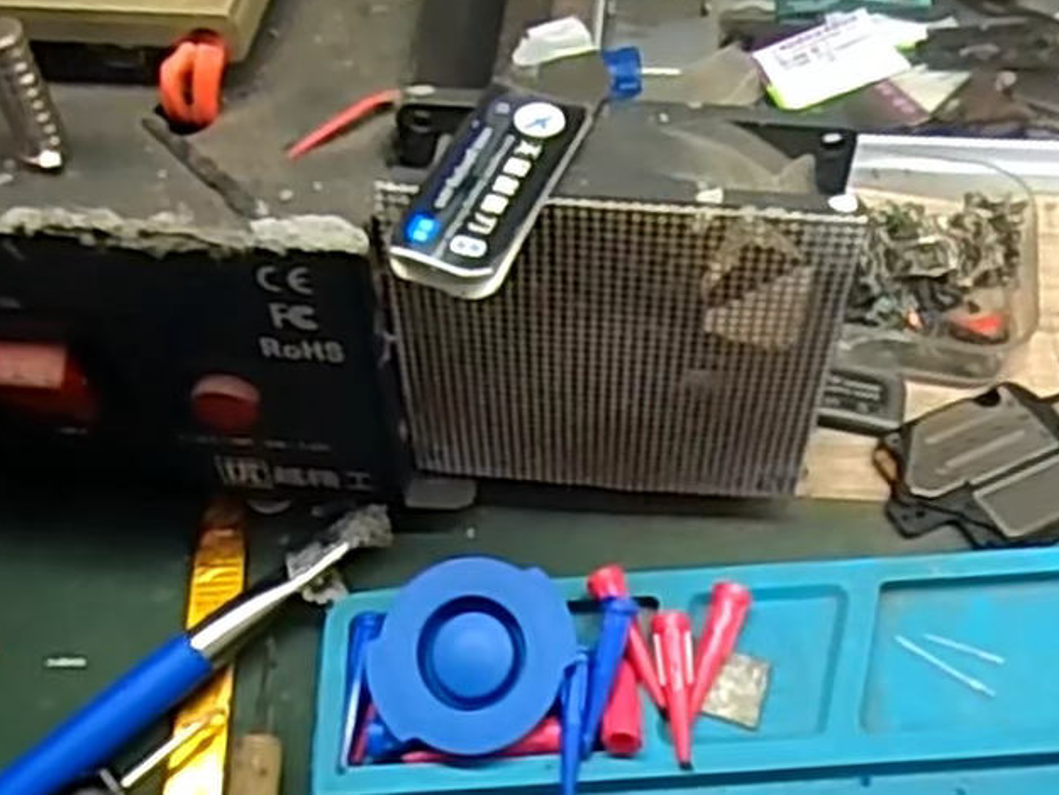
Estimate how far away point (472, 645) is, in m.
0.224
